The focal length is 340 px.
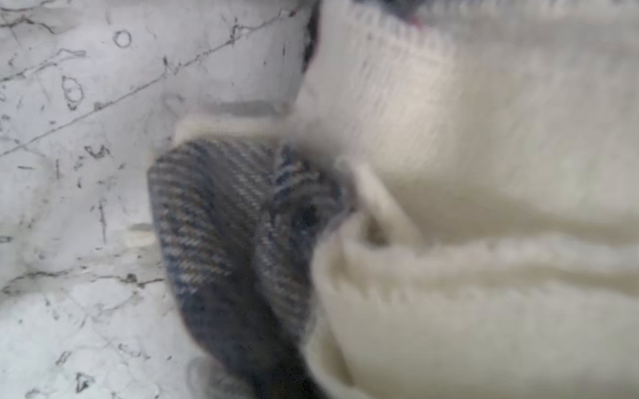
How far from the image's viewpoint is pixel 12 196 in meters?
0.102

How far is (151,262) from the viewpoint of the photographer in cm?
10.5

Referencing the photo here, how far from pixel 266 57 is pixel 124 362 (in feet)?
0.338

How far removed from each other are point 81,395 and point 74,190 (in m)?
0.059

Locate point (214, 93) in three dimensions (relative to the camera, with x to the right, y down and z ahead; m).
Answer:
(-0.035, -0.033, 0.116)

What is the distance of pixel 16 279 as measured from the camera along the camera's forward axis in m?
0.099

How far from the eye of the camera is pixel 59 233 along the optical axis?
0.337ft

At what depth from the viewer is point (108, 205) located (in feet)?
0.349

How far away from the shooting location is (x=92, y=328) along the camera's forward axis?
10.0 cm

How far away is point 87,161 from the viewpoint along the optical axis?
0.107 metres

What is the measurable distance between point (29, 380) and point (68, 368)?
0.45 inches

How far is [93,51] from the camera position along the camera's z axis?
113 mm

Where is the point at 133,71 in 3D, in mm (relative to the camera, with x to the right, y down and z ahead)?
(-62, -39, 114)

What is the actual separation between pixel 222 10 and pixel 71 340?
4.37 inches

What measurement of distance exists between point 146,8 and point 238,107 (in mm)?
44

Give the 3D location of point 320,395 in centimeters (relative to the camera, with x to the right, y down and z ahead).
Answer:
(0.0, 4.3, 7.7)

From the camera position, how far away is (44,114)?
0.353ft

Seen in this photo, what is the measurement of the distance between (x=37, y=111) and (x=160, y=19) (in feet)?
0.159
